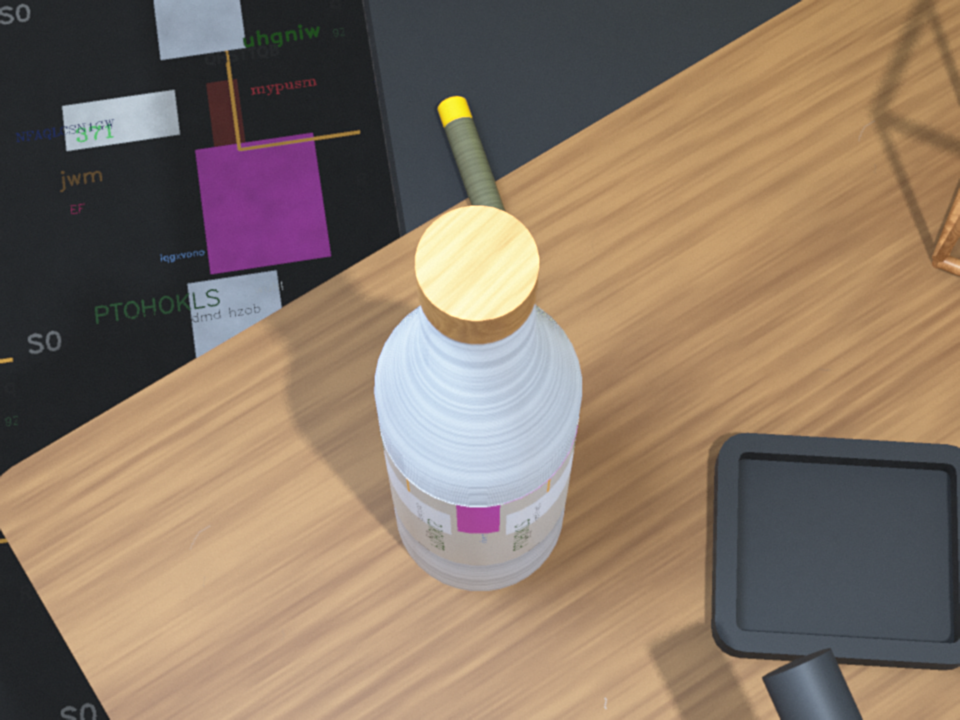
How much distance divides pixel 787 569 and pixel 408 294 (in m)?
0.17

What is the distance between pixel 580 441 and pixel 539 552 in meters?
0.06

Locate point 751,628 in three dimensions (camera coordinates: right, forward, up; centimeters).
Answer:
(9.4, 65.8, -9.3)

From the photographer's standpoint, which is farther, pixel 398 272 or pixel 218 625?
pixel 398 272

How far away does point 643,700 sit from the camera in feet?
2.14

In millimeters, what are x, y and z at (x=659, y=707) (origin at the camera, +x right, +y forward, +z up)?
(62, 652, -120)

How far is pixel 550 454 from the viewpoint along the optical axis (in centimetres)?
53.7

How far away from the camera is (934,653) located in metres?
0.65

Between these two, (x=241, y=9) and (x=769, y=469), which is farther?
(x=241, y=9)

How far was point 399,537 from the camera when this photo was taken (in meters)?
0.67

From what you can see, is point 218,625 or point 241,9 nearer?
point 218,625

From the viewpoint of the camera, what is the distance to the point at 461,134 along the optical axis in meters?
0.71

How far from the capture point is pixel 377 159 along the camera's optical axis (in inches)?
69.26

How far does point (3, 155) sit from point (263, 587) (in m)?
1.19

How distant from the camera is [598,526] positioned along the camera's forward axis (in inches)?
26.49

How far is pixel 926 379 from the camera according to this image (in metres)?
0.69

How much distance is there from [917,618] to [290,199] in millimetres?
1160
